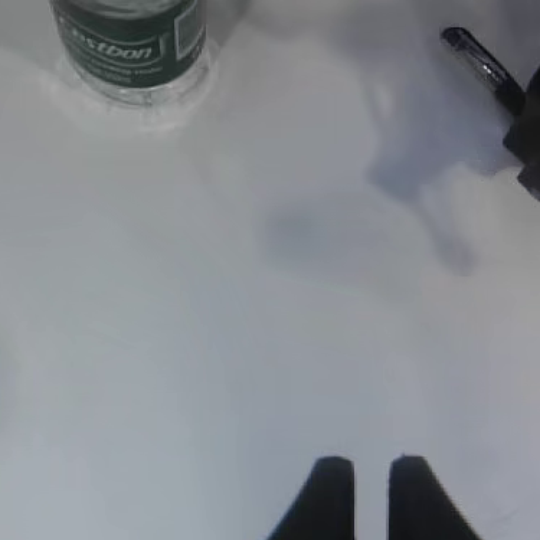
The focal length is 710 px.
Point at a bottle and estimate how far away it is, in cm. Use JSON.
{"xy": [136, 51], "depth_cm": 26.7}
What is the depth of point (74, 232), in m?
0.31
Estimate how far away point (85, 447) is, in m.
0.30
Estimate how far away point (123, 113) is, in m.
0.32
